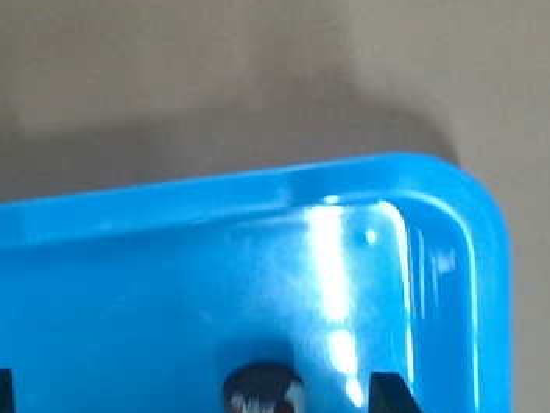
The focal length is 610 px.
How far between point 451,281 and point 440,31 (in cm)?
8.3

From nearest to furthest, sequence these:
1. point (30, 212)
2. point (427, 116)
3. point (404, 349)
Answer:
point (30, 212) → point (427, 116) → point (404, 349)

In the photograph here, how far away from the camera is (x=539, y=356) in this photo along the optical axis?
24.4cm

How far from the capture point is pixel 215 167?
0.211 m

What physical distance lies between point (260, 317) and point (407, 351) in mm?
58

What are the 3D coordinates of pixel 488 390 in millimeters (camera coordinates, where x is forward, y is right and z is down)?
(208, 70, 61)

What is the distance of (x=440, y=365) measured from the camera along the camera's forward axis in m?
0.225

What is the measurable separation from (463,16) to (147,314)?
15.2 cm

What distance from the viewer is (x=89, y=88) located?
199mm

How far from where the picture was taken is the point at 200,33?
0.196 metres

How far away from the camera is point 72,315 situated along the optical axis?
222 mm

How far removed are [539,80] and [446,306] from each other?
0.273ft

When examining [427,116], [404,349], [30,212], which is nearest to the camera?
[30,212]

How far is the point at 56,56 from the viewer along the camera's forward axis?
0.640 feet

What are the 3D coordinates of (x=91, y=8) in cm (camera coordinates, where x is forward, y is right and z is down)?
(19.1, -6.0, -6.5)

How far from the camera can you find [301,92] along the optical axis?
8.07 inches

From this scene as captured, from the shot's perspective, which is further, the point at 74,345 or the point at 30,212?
the point at 74,345

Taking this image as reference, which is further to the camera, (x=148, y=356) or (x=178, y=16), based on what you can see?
(x=148, y=356)

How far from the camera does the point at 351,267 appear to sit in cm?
22.4

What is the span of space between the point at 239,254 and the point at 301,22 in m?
0.084

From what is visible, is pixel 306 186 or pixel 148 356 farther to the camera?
pixel 148 356

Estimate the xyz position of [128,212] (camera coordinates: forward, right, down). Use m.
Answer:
(0.180, -0.044, 0.002)

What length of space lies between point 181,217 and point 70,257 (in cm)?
5.8
